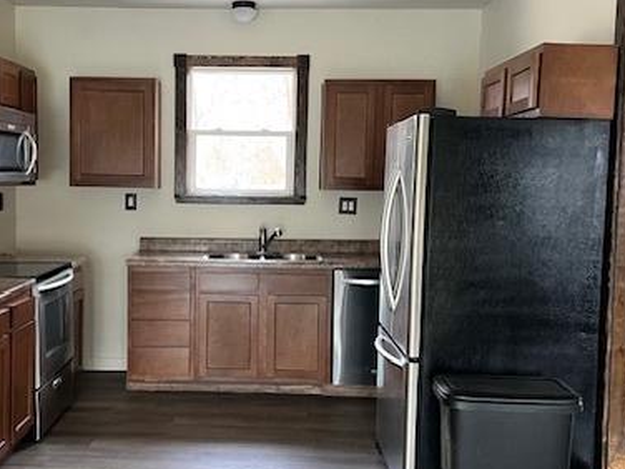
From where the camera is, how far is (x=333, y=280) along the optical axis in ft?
15.8

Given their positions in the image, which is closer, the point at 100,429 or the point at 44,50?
the point at 100,429

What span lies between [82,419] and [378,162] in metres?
2.53

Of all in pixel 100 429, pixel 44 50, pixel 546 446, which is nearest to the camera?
pixel 546 446

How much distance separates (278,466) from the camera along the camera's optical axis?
371 centimetres

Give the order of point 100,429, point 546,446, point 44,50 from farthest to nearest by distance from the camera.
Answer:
point 44,50 → point 100,429 → point 546,446

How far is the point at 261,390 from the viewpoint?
4917 millimetres

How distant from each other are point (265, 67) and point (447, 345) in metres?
2.79

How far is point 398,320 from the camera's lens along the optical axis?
11.2 ft

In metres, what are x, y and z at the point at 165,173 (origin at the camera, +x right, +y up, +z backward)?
(-1.06, 0.44, -5.25)

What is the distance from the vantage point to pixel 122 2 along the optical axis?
4.94 metres

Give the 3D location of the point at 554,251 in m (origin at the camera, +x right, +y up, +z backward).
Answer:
(0.99, -0.07, -3.18)

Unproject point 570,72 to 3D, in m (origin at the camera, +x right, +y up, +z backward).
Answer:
(1.01, 0.64, -3.03)

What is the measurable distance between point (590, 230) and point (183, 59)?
3120 millimetres

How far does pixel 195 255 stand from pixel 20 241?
131 centimetres

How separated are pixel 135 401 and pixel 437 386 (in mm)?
2330

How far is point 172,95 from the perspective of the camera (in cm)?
520

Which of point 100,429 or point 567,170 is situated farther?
point 100,429

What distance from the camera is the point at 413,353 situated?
3.21 m

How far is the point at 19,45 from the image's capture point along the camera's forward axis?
200 inches

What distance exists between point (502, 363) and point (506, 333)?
128 mm

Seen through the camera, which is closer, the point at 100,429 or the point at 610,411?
the point at 610,411

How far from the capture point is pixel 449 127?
123 inches
